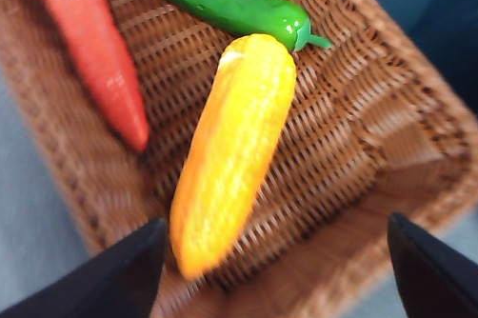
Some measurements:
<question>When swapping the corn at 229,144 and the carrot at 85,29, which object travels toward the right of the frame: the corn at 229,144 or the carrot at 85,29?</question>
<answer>The carrot.</answer>
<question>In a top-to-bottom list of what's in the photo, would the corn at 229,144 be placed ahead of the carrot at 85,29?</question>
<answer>No.</answer>
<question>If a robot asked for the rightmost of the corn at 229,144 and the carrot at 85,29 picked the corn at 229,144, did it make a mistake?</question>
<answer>No.</answer>
